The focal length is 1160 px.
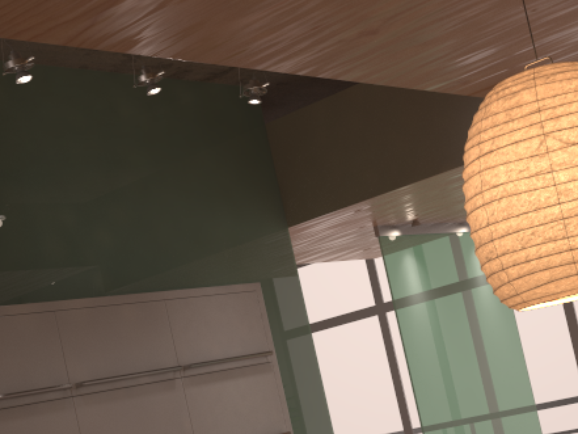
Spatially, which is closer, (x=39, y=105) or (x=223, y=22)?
(x=223, y=22)

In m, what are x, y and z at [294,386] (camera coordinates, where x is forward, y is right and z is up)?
(5.93, 0.03, -0.87)

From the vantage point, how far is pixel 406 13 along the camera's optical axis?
3.66m

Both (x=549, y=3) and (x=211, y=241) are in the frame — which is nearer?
(x=549, y=3)

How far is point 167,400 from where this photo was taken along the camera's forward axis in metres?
4.80

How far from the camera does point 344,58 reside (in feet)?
13.1

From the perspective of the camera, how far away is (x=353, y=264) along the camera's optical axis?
38.0 ft

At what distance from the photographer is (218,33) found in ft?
11.5

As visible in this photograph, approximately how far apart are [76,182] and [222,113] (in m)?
1.08

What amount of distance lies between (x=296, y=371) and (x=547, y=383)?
15.7ft

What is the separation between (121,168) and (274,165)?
1.05 metres

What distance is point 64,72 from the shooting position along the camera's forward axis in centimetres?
542

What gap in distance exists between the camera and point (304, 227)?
634 centimetres

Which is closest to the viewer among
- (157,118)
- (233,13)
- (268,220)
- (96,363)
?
(233,13)

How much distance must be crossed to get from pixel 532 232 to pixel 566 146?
0.17m

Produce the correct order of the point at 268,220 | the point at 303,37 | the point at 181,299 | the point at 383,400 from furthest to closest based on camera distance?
the point at 383,400 → the point at 268,220 → the point at 181,299 → the point at 303,37

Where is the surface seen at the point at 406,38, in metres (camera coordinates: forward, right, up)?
(3.92, 0.40, 0.59)

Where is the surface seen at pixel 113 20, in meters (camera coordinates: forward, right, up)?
(3.23, -0.46, 0.52)

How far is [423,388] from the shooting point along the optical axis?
6784 millimetres

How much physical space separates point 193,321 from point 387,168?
4.49ft

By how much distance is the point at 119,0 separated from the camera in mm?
3100

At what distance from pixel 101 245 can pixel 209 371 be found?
0.77m

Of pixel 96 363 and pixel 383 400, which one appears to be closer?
pixel 96 363
